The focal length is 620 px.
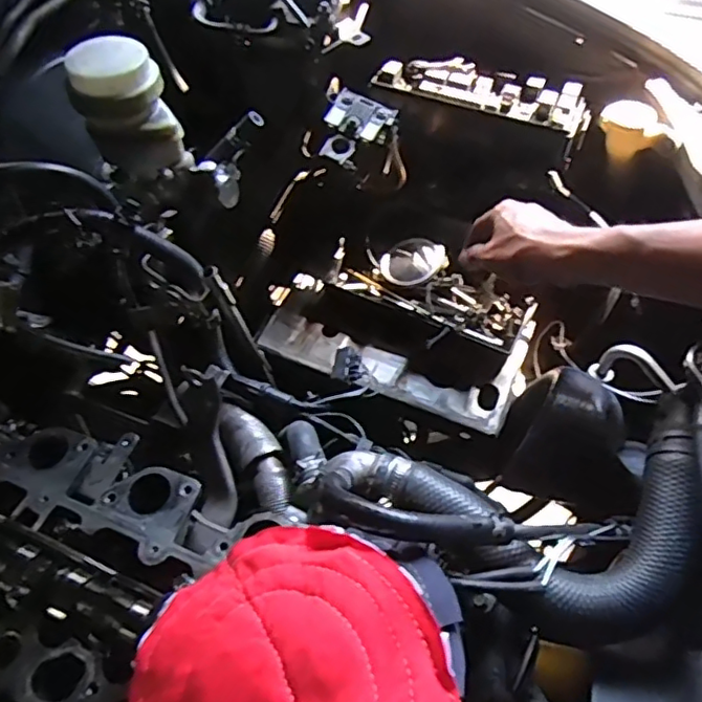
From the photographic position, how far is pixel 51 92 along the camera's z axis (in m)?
0.607

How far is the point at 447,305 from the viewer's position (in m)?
0.671

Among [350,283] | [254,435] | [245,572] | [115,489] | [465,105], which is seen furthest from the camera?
[350,283]

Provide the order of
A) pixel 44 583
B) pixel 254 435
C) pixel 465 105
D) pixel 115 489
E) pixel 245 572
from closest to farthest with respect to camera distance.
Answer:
pixel 245 572
pixel 44 583
pixel 115 489
pixel 254 435
pixel 465 105

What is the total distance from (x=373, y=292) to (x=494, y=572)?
1.232 ft

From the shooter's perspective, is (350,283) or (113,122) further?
(350,283)

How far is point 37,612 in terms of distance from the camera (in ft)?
1.406

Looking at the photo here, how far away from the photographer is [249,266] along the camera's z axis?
75.2cm

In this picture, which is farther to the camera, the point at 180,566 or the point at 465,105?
the point at 465,105

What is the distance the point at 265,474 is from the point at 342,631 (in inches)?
8.73

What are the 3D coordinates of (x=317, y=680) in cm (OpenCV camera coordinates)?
(-1.6, 16.2, 30.3)

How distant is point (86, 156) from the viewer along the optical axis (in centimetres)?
62.3

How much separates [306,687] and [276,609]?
48 millimetres

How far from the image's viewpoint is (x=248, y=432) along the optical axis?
54.8 cm

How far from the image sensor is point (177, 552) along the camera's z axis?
17.57 inches

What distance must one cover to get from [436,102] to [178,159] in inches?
10.93

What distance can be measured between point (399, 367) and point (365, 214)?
0.187 m

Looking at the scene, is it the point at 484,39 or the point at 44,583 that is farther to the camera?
the point at 484,39

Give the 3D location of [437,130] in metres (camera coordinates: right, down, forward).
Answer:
(0.094, -0.239, 0.669)

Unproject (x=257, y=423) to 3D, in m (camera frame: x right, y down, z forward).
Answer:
(-0.084, 0.066, 0.555)

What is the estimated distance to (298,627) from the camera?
326 millimetres

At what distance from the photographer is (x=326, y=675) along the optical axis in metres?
0.303

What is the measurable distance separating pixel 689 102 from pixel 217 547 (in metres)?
0.640
